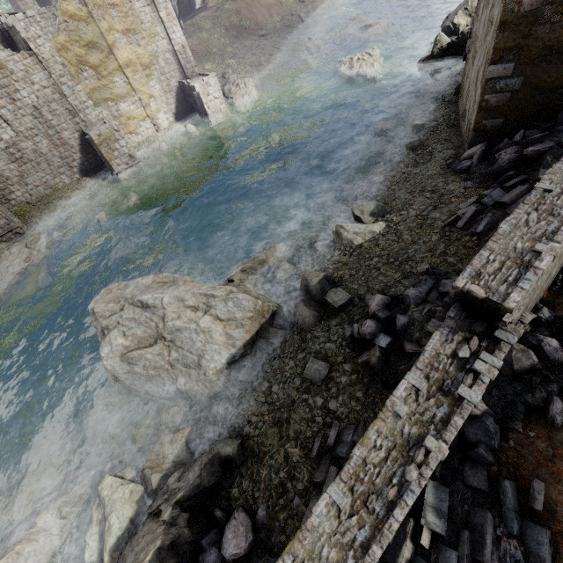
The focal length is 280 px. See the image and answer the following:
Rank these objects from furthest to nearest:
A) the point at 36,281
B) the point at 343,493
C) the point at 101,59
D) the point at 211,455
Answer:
the point at 101,59 → the point at 36,281 → the point at 211,455 → the point at 343,493

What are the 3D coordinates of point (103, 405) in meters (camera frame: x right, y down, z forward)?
(-7.43, 5.16, 11.74)

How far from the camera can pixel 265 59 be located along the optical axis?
3023cm

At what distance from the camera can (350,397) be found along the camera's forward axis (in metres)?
7.16

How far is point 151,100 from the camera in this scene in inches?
963

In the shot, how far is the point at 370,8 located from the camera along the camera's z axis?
37250 millimetres

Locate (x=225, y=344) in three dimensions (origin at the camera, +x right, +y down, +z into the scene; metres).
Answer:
(-1.85, 2.08, 9.30)

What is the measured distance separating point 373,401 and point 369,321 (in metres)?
2.00

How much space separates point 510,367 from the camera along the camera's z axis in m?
5.61

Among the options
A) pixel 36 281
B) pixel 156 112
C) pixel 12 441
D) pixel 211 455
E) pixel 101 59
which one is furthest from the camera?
pixel 156 112

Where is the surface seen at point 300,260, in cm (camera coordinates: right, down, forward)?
(82, -90, 1222)

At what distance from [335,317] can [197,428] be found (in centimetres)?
560

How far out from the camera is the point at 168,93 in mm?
25172

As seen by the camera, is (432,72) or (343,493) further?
(432,72)

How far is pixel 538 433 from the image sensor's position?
5230 millimetres

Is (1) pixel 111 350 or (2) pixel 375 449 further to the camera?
(1) pixel 111 350

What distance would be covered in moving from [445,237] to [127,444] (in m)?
12.8

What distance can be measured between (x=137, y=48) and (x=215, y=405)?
1093 inches

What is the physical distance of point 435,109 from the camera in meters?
15.4

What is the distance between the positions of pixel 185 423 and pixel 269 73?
105ft

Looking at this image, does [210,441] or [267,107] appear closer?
[210,441]

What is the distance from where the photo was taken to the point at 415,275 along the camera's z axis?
8430mm

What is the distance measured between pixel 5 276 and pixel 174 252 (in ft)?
35.7
